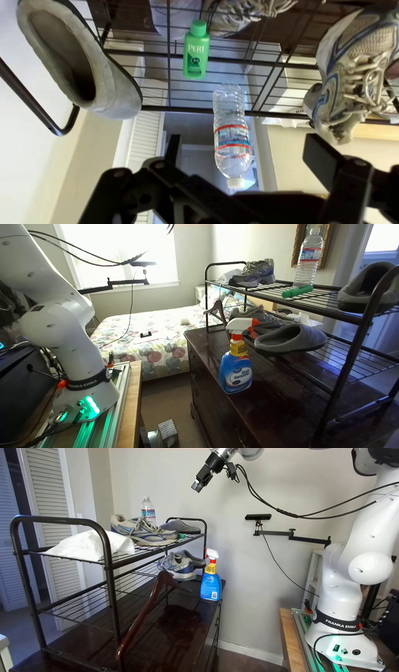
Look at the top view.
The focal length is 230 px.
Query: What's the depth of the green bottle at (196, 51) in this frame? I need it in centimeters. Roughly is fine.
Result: Roughly 36 cm.
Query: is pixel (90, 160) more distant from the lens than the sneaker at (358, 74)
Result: Yes.
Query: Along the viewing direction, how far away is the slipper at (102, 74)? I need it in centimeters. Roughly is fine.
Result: Close to 35 cm.
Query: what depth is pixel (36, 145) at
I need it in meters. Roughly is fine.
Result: The depth is 0.89 m.
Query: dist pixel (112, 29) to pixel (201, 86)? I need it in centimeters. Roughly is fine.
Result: Somewhere around 161 cm.
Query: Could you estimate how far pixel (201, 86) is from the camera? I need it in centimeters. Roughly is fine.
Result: Somewhere near 227 cm.
